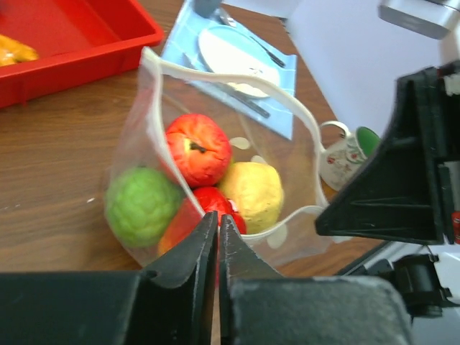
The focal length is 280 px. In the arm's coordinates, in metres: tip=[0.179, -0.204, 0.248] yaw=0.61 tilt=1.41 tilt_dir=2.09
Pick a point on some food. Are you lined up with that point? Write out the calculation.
Food: at (142, 200)
Where the gripper would land if it went straight down: (129, 289)
Offset right in the picture: about -0.024 m, after correcting for the viewing angle (in raw pixels, the point is right of the landing spot)
Offset up in the picture: about 0.049 m
Picture right, in the arm's axes = (cos(yaw), sin(yaw)) = (cos(0.61), sin(0.61)) = (0.820, 0.573)
Picture up, in the arm's axes = (-sin(yaw), cos(yaw)) = (-0.573, 0.820)
Move = offset right * picture right + offset up * picture up = -0.024 * (0.820, 0.573) + 0.049 * (-0.573, 0.820) = (-0.048, 0.026) m
New position = tip + move = (0.179, -0.204) + (-0.048, 0.026) = (0.131, -0.178) m
Length of the move = sqrt((-0.048)^2 + 0.026^2) = 0.055 m
Lined up (within 0.02 m)? 0.055 >= 0.02, so no
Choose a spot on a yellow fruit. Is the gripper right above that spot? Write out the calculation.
Yellow fruit: at (251, 183)
Where the gripper would land if it went straight down: (129, 289)
Offset right in the picture: about 0.070 m
Offset up in the picture: about 0.077 m
Picture right, in the arm's axes = (cos(yaw), sin(yaw)) = (cos(0.61), sin(0.61)) = (0.820, 0.573)
Picture up, in the arm's axes = (-sin(yaw), cos(yaw)) = (-0.573, 0.820)
Move = offset right * picture right + offset up * picture up = 0.070 * (0.820, 0.573) + 0.077 * (-0.573, 0.820) = (0.013, 0.103) m
New position = tip + move = (0.179, -0.204) + (0.013, 0.103) = (0.192, -0.101) m
Length of the move = sqrt(0.013^2 + 0.103^2) = 0.104 m
Lined up (within 0.02 m)? 0.104 >= 0.02, so no
